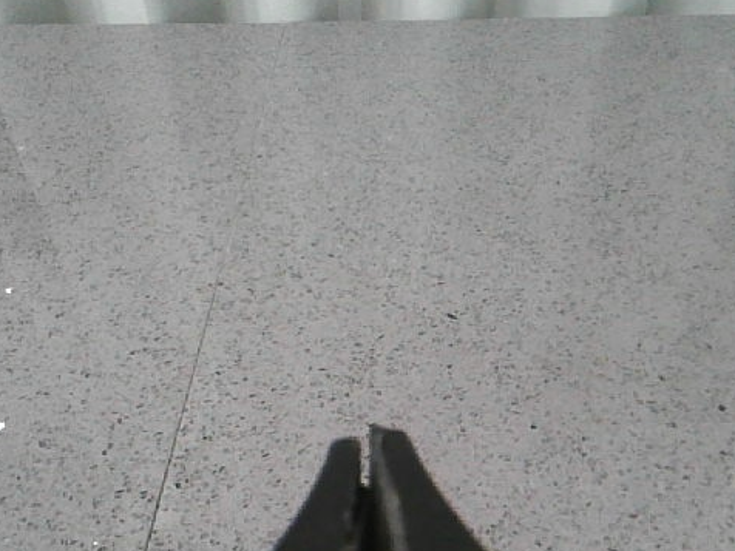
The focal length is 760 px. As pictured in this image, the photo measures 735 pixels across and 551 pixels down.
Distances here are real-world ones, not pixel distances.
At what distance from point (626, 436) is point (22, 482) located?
25.2 centimetres

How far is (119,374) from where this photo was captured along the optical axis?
1.163ft

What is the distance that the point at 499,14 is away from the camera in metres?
0.67

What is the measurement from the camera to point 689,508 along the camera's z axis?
11.78 inches

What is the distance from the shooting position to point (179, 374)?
0.35 metres

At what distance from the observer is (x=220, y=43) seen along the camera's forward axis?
24.30 inches

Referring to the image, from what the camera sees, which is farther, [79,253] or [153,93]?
[153,93]

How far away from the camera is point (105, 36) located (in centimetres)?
62.8

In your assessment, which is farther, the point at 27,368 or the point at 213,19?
the point at 213,19

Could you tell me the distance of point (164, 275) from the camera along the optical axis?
16.00 inches

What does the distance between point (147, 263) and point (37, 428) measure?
0.11 metres

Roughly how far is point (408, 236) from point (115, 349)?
0.550 ft

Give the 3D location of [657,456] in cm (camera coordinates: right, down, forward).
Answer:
(11.9, 7.5, 31.7)

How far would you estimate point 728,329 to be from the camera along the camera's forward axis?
14.58 inches

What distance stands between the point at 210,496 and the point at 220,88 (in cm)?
34.4

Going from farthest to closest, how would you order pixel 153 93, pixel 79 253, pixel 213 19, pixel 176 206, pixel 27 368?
pixel 213 19
pixel 153 93
pixel 176 206
pixel 79 253
pixel 27 368

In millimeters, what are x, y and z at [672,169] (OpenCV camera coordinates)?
(187, -65, 473)

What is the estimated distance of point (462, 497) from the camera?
0.30 meters

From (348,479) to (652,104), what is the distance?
50.0 cm

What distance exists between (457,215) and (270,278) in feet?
0.38

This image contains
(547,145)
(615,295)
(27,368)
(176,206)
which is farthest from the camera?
(547,145)

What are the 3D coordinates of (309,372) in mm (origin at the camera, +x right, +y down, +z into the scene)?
(-27, 45, 354)

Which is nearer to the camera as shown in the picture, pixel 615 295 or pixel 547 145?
pixel 615 295
